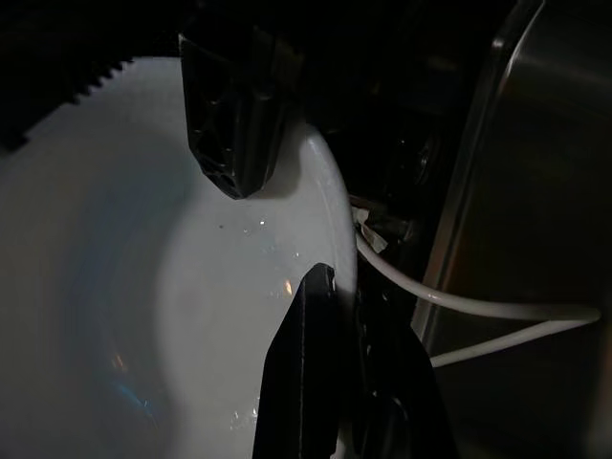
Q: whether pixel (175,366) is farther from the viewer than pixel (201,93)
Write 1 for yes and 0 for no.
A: 1
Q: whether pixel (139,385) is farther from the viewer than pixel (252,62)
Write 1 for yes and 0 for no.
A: 1
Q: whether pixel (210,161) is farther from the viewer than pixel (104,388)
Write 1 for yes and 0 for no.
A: 0
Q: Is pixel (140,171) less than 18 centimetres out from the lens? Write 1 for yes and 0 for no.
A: 1
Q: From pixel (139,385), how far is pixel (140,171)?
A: It's about 7.9 centimetres.
